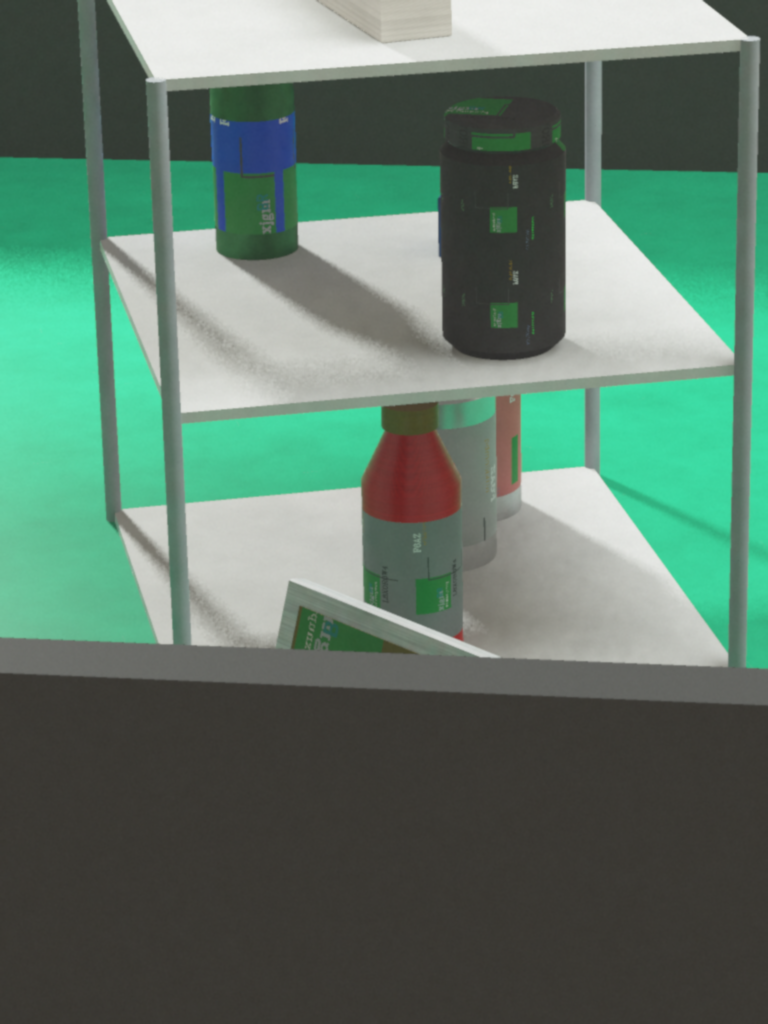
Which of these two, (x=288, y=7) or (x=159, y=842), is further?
(x=288, y=7)

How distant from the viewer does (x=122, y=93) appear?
268.7 centimetres

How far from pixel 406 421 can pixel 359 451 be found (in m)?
0.361

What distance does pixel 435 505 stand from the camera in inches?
68.06

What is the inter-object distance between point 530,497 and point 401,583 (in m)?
0.261

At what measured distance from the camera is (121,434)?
2117 millimetres

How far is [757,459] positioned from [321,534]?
11.50 inches

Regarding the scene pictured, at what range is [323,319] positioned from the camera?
177.5 cm

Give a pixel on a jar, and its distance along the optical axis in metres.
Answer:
(503,228), 1.676 metres

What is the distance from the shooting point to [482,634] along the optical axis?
1803 millimetres

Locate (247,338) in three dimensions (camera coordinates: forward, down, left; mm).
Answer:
(1749, -91, 71)

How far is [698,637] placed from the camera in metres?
1.794

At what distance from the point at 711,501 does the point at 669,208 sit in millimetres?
604

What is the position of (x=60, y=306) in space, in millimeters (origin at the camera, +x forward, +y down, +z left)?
(2360, -145, 228)

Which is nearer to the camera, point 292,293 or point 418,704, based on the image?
point 418,704

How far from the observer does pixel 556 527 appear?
1.942 metres

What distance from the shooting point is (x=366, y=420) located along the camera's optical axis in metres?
2.132

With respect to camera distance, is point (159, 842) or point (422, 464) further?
point (422, 464)
